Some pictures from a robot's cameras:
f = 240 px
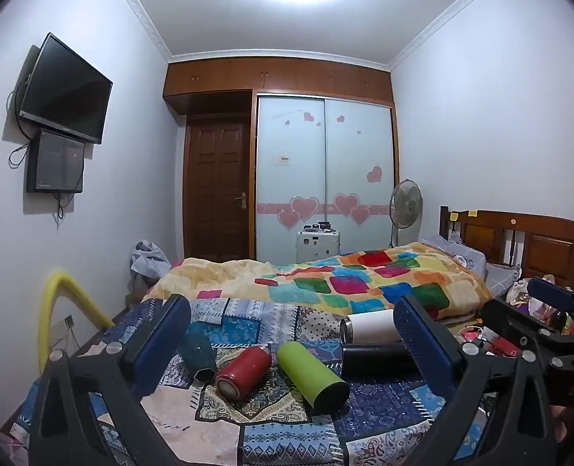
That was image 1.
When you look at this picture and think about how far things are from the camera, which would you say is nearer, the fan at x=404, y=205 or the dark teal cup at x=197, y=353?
dark teal cup
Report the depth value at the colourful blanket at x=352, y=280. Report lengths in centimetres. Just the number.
104
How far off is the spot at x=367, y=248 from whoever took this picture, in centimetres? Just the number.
244
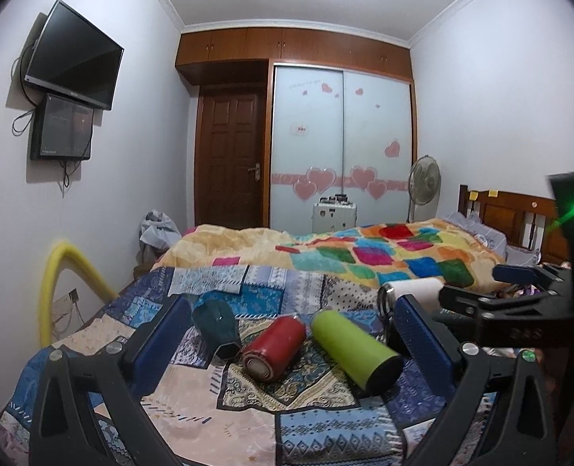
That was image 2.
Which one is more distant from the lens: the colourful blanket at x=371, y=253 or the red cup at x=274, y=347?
colourful blanket
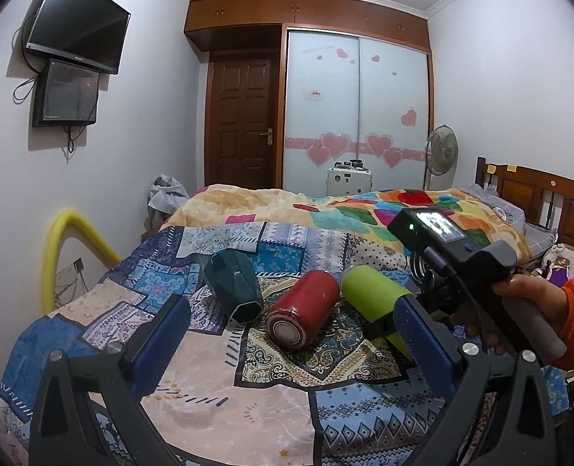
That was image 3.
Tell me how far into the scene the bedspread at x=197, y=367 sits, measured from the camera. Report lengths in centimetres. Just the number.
22
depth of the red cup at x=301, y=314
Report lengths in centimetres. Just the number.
24
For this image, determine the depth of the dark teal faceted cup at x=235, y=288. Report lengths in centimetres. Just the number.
29
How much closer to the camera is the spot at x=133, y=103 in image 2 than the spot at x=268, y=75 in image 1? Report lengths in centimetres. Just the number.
77
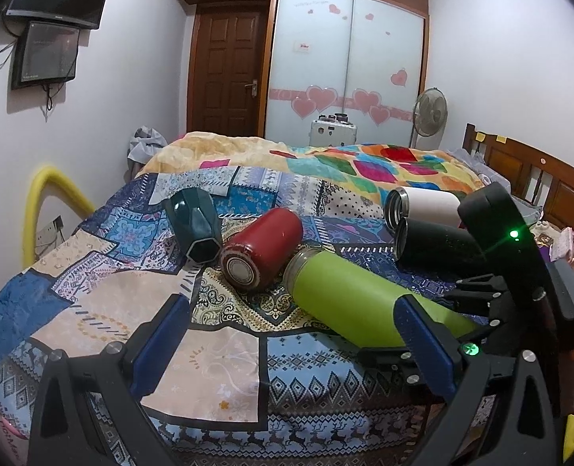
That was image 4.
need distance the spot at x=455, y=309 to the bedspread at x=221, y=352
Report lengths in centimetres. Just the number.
20
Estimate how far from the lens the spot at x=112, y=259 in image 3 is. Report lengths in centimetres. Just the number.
114
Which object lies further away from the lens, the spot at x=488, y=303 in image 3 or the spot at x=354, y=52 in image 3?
spot at x=354, y=52 in image 3
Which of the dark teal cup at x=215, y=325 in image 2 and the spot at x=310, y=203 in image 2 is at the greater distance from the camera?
spot at x=310, y=203 in image 2
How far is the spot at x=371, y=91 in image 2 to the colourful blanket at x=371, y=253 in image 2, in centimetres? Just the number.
195
